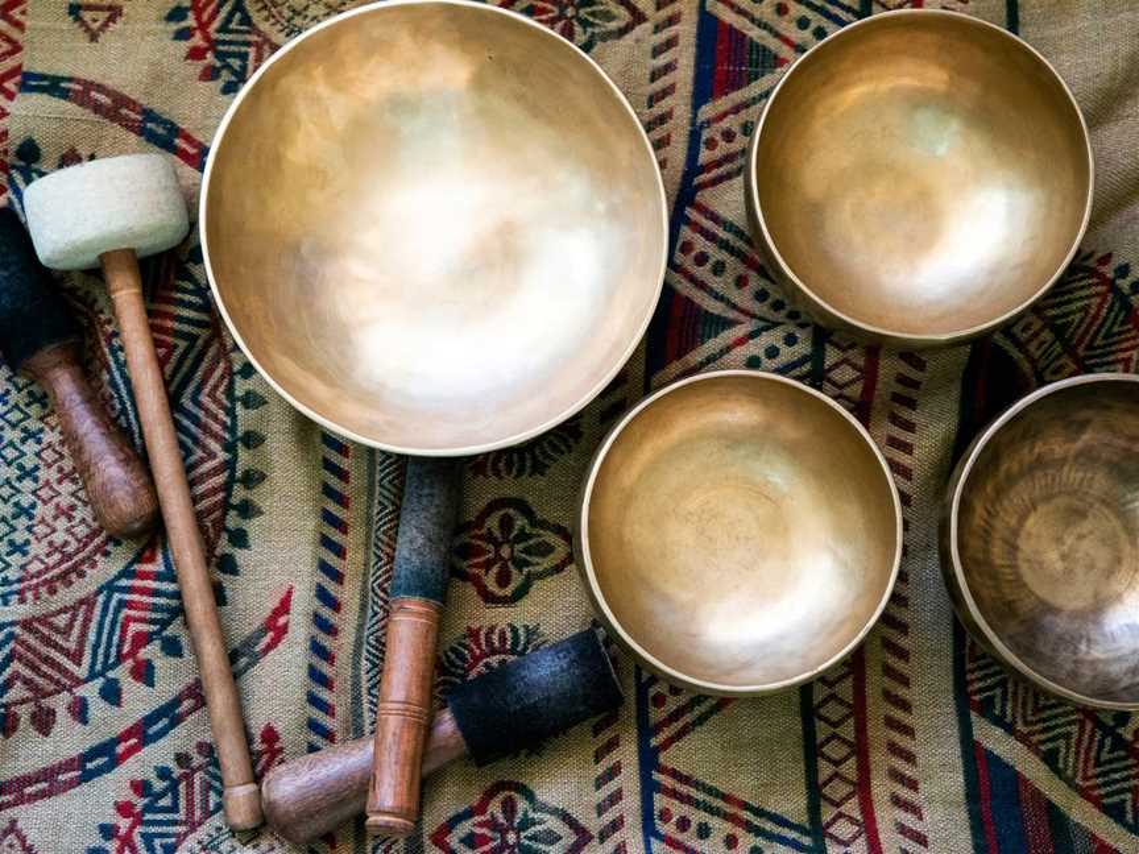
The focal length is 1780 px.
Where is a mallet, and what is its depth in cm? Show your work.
Position in the image: (114, 244)
Edges: (92, 165), (251, 824)
Span in the image = sqrt((251 - 92)^2 + (824 - 165)^2) = 678 px
Real span: about 33.1 cm
Distance = focal length * real span / span in the image = 1780 * 33.1 / 678 = 86.9 cm
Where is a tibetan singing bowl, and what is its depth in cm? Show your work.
Position in the image: (920, 177)
Edges: (754, 229), (1084, 127)
Span in the image = sqrt((1084 - 754)^2 + (229 - 127)^2) = 345 px
Real span: about 17.7 cm
Distance = focal length * real span / span in the image = 1780 * 17.7 / 345 = 91.3 cm
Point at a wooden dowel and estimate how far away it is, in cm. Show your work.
Position in the image: (183, 542)
Edges: (120, 249), (251, 826)
Span in the image = sqrt((251 - 120)^2 + (826 - 249)^2) = 592 px
Real span: about 29.1 cm
Distance = focal length * real span / span in the image = 1780 * 29.1 / 592 = 87.5 cm
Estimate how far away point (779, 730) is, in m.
0.910
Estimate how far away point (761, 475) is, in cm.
91.5
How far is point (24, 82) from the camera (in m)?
0.918
